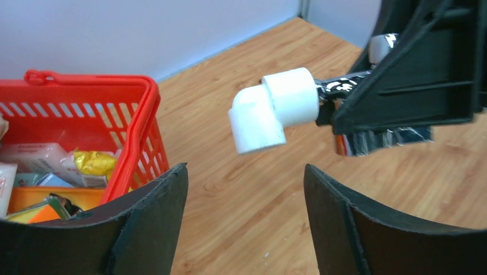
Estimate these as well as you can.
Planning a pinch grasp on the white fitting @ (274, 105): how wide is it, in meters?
0.056 m
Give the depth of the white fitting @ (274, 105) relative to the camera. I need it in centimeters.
15.2 cm
